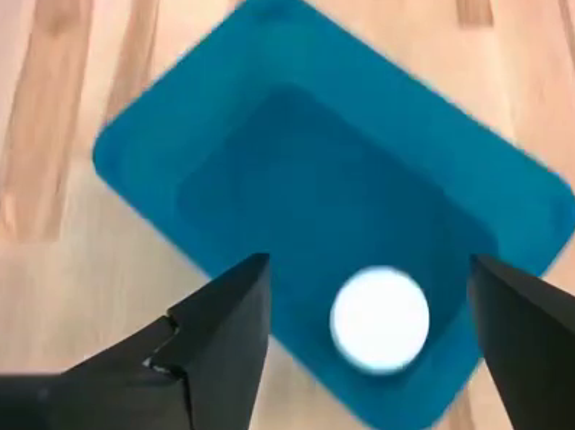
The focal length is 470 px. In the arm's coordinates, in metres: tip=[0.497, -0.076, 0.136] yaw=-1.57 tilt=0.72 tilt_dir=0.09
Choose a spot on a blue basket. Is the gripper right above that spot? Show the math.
Blue basket: pixel (286, 152)
Where the gripper would land: (379, 315)
Gap right in the picture ≈ -0.051 m
Gap up in the picture ≈ 0.101 m
Picture right, in the arm's axes = (cos(yaw), sin(yaw)) = (cos(-1.57), sin(-1.57)) = (0.001, -1.000)
Picture up, in the arm's axes = (-sin(yaw), cos(yaw)) = (1.000, 0.001)
Move = gap right × picture right + gap up × picture up = -0.051 × (0.001, -1.000) + 0.101 × (1.000, 0.001) = (0.101, 0.051) m
Goal = tip + move = (0.497, -0.076) + (0.101, 0.051) = (0.598, -0.025) m
Distance to move = √(0.101² + 0.051²) = 0.113 m
Lined up (within 0.02 m)? 0.113 ≥ 0.02, so no
